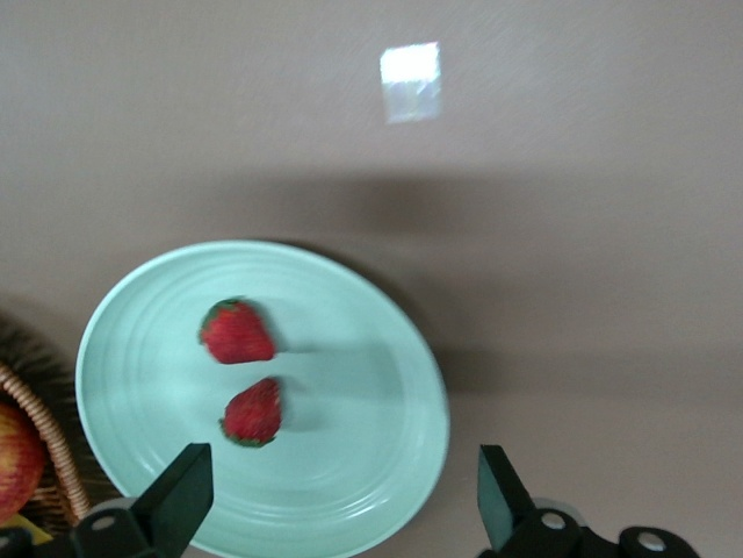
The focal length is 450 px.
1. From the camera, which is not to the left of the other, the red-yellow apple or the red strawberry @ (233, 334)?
The red strawberry
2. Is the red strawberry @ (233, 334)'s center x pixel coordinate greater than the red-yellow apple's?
Yes
